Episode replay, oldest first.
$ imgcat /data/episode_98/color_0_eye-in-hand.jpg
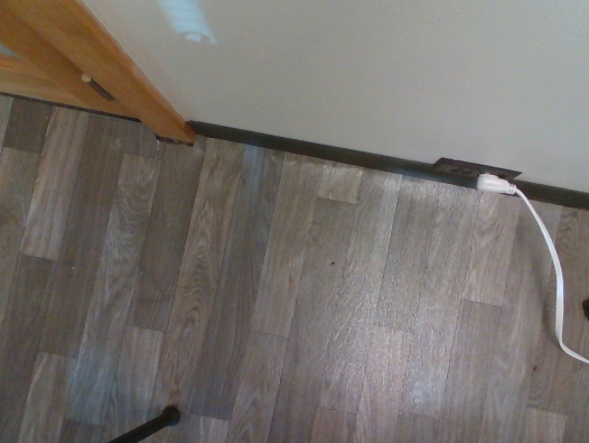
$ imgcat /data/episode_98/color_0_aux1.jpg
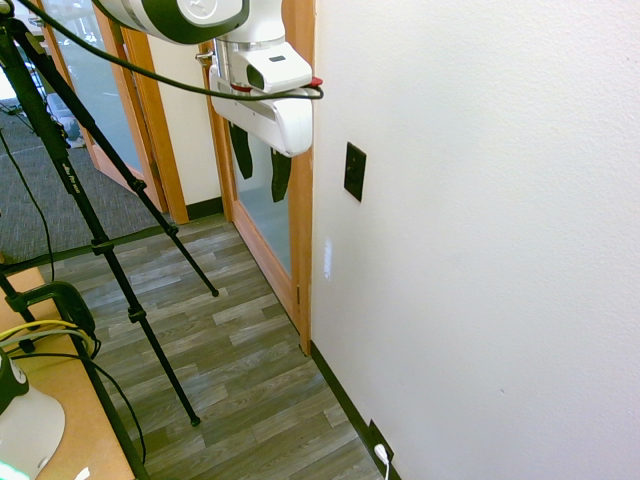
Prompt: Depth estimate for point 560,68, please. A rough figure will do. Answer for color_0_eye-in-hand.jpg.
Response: ~0.6 m

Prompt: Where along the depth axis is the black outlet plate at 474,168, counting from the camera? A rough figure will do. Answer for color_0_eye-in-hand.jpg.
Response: ~1.1 m

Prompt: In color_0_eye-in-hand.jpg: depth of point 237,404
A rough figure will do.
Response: ~1.2 m

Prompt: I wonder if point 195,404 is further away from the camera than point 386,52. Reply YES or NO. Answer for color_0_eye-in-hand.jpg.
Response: YES

